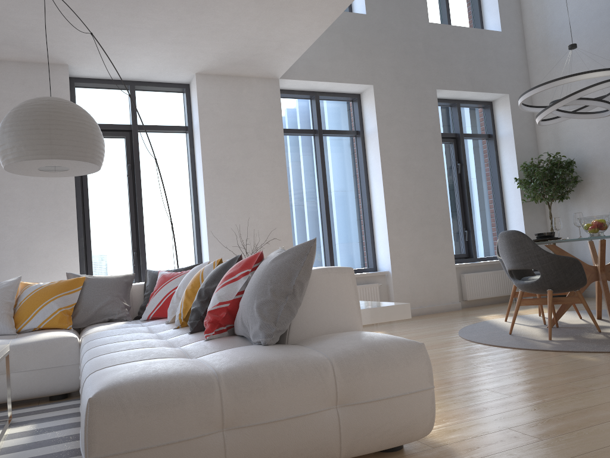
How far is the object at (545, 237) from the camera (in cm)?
446.7
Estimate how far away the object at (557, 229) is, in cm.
491.4
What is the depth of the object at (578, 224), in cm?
445.7
